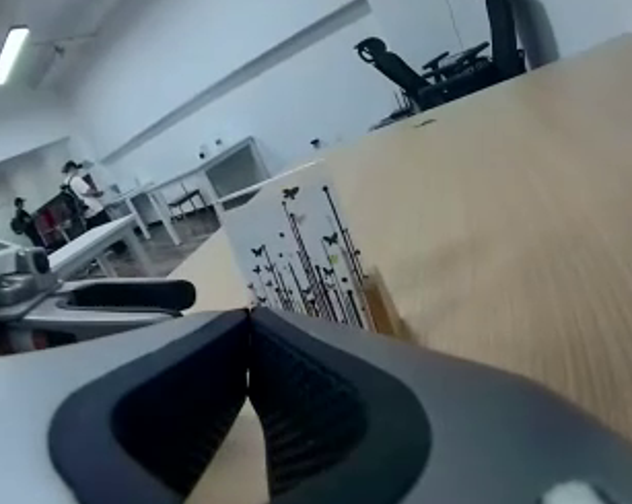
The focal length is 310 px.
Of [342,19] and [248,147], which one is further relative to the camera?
[248,147]

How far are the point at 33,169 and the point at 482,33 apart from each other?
21.338ft

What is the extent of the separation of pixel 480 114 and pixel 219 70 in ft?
9.80

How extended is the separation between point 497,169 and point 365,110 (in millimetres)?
2607

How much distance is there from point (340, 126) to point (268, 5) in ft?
4.41

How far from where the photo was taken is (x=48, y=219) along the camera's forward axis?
383.8 centimetres

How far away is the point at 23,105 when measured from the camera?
3.05 m

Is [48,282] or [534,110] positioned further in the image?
[534,110]

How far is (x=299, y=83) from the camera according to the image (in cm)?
266.5

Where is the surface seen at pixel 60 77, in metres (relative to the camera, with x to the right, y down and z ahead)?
(-4.025, -2.570, 3.341)

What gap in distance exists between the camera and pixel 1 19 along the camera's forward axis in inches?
63.68

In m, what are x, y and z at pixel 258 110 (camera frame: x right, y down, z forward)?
(-0.575, -1.461, 2.956)

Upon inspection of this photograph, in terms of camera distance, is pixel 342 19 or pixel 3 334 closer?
pixel 3 334

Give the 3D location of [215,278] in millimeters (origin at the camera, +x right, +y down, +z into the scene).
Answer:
(-156, 47, 484)

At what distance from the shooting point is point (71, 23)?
2.37 metres

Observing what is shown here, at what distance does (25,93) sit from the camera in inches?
119.61

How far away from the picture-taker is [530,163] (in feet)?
1.11

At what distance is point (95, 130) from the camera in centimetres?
380.4

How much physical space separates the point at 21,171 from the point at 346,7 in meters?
5.73

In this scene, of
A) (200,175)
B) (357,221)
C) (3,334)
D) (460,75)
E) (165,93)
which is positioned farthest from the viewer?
(165,93)

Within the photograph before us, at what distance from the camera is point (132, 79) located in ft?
9.99

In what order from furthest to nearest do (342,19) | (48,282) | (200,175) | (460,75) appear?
(200,175), (342,19), (460,75), (48,282)

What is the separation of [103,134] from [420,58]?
443.1cm
